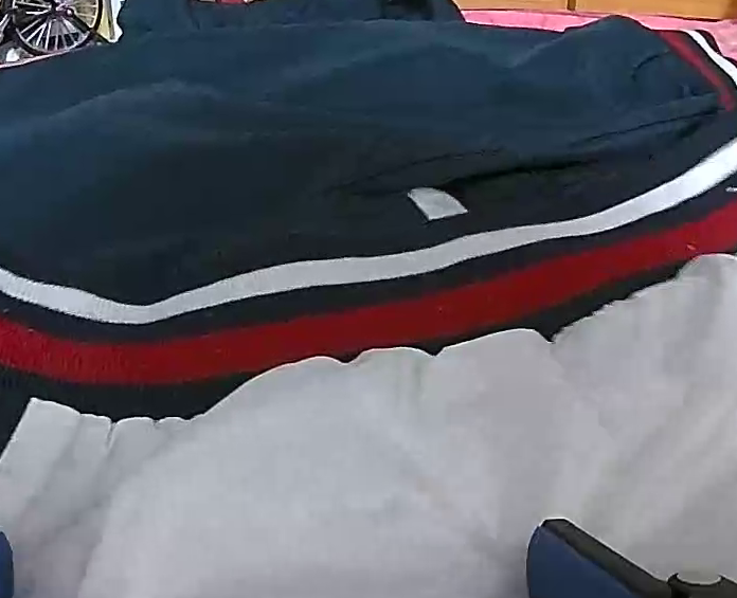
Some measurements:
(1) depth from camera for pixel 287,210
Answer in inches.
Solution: Roughly 8.9 inches
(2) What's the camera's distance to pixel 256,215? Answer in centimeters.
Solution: Roughly 22.1 centimeters
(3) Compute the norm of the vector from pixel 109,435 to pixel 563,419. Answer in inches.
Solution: Roughly 3.8 inches
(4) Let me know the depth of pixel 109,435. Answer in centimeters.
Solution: Roughly 15.4 centimeters
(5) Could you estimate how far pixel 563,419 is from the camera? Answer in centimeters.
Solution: Roughly 16.9 centimeters
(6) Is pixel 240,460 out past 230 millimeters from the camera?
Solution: No
